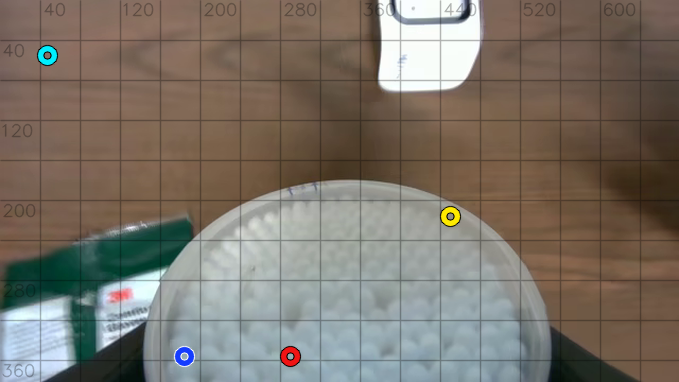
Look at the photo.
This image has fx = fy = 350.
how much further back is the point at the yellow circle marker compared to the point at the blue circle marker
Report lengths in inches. 0.9
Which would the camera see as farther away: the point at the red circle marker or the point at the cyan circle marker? point at the cyan circle marker
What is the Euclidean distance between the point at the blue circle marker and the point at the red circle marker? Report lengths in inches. 0.8
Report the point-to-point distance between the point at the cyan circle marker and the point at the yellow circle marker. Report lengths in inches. 16.8
